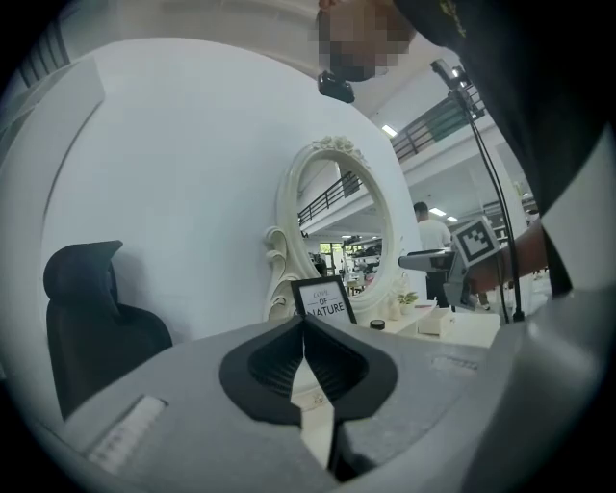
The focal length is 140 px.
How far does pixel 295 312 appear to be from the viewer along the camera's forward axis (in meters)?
0.344

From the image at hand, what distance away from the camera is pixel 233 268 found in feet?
1.132

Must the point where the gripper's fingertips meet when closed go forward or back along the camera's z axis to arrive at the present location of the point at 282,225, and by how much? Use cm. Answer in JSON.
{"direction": "forward", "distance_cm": 27.2}

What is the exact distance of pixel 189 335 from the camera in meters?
0.265

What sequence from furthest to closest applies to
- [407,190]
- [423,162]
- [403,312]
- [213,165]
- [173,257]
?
[423,162] > [407,190] > [403,312] > [213,165] > [173,257]

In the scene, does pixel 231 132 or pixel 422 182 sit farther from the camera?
pixel 422 182

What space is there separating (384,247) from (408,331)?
14.07 inches

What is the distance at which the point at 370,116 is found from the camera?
315.5 centimetres

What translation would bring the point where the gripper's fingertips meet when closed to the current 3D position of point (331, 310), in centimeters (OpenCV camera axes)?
(5.6, 11.2, 23.4)

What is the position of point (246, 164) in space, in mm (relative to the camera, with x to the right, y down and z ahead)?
(-183, -251, 399)

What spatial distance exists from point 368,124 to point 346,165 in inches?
25.39

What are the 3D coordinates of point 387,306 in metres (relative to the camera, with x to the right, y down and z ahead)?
(0.317, 0.242, 0.500)

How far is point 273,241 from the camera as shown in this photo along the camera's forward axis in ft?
1.201

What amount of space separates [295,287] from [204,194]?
0.345 meters

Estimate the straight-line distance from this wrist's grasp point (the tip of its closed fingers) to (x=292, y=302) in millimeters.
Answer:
268

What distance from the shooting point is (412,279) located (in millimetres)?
651

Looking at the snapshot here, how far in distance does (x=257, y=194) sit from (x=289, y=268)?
231 millimetres

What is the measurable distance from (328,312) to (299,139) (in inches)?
24.34

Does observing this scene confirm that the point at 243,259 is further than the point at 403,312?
No

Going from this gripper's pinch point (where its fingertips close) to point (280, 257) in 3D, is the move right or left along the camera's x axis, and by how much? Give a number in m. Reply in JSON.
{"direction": "left", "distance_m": 0.073}

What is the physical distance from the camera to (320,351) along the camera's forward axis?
8.3 centimetres

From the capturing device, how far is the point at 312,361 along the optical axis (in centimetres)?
9.1

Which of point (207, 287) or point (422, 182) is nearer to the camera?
point (207, 287)

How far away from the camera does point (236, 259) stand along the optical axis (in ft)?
1.154

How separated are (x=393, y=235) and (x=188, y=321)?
30.73 inches

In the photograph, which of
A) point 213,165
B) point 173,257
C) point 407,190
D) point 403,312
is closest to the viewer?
point 173,257

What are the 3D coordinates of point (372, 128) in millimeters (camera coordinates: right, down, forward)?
(503, -878, 866)
